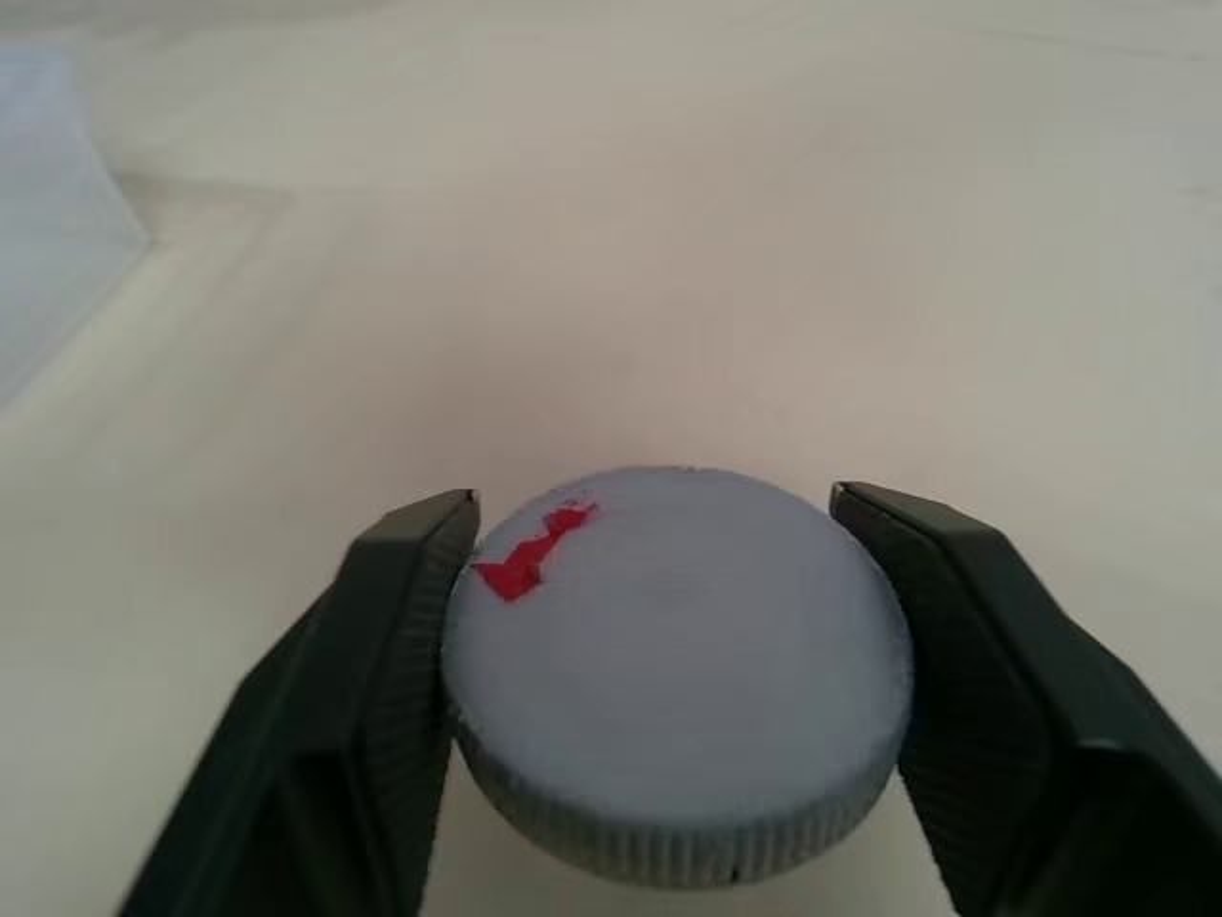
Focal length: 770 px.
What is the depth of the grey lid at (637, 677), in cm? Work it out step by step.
Real size ≈ 4.4 cm
Opposite edges: (445, 677), (911, 677)
Size in pixels = 911 − 445 = 466 px
Depth = focal length × real size / size in pixels = 770 × 4.4 / 466 = 7.3 cm
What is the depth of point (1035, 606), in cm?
6.5
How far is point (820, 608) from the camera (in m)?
0.075
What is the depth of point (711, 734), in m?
0.066
